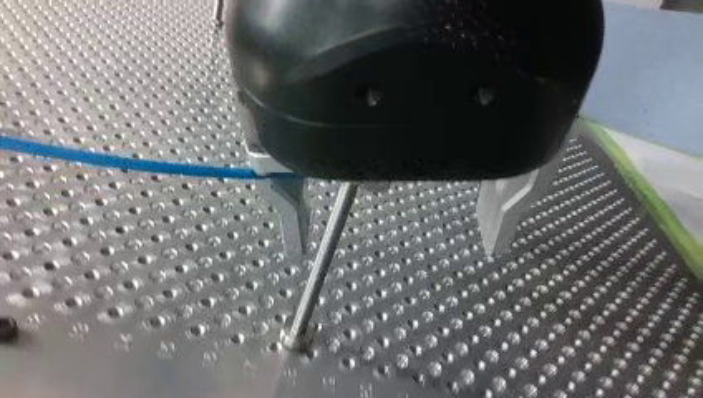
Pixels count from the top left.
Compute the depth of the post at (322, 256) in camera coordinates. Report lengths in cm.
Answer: About 23.7 centimetres
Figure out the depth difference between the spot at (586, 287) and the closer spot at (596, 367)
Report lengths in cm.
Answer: About 7.3 centimetres
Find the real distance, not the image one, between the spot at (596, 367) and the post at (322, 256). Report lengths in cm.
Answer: About 21.3 centimetres
